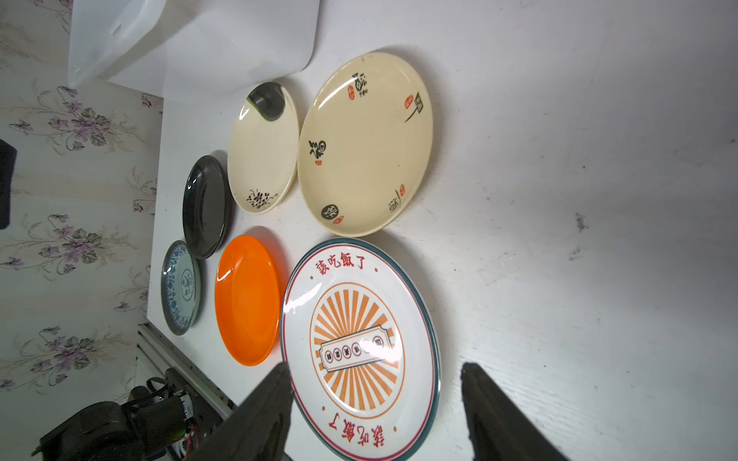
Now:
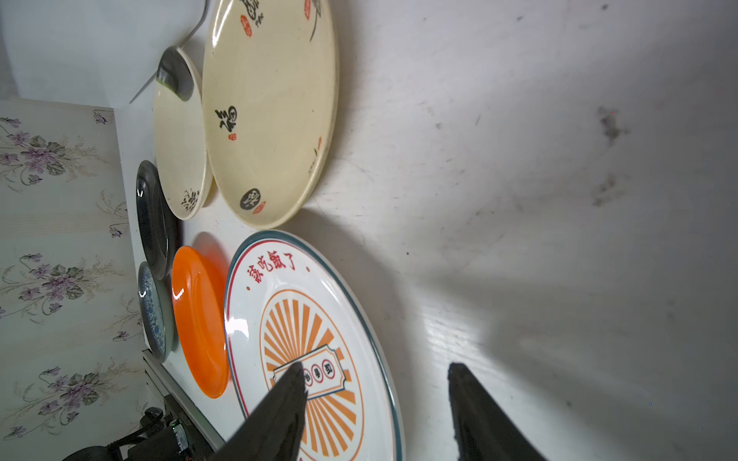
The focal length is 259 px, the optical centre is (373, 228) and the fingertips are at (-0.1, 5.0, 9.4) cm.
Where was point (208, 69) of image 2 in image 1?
[312, 113]
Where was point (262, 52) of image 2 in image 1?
[361, 114]
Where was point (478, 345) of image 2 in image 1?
[495, 332]
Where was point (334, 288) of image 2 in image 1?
[398, 286]
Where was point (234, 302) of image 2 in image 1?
[296, 286]
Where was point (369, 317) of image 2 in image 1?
[428, 307]
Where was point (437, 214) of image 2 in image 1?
[479, 249]
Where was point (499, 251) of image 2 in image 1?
[515, 277]
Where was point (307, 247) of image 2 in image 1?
[385, 255]
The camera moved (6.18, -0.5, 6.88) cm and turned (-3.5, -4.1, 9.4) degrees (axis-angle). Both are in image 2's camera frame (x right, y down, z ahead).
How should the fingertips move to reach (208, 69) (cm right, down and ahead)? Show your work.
Same point in image 1: (312, 113)
Lens distortion: small
Corrected for the turn = (312, 113) rotated by (3.5, 4.1, -9.4) degrees = (310, 106)
Shift in x = 310 - 208 = 102 px
Pixels from centre = 310 - 373 = -63 px
Depth = (focal length * move right - pixels from centre * move ahead) / shift = (259 * 6.18 - (-63) * 6.88) / 102 = (1600.62 - (-433.44)) / 102 = 2034.06 / 102 = 19.9 cm
Right of the camera ~ -12.8 cm
Down from the camera ~ -11.5 cm
From the fingertips = (right, down, depth) - fingertips = (-12.8, -11.5, 19.9) - (-0.1, 5.0, 9.4) = (-12.7, -16.5, 10.5) cm
Between the fingers? no
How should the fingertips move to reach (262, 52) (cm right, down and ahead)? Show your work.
Same point in image 1: (361, 114)
Lens distortion: small
Corrected for the turn = (361, 114) rotated by (3.5, 4.1, -9.4) degrees = (359, 97)
Shift in x = 359 - 262 = 97 px
Pixels from centre = 359 - 373 = -14 px
Depth = (focal length * move right - pixels from centre * move ahead) / shift = (259 * 6.18 - (-14) * 6.88) / 97 = (1600.62 - (-96.32)) / 97 = 1696.94 / 97 = 17.5 cm
Right of the camera ~ -7.6 cm
Down from the camera ~ -11.1 cm
From the fingertips = (right, down, depth) - fingertips = (-7.6, -11.1, 17.5) - (-0.1, 5.0, 9.4) = (-7.5, -16.1, 8.1) cm
Between the fingers? no
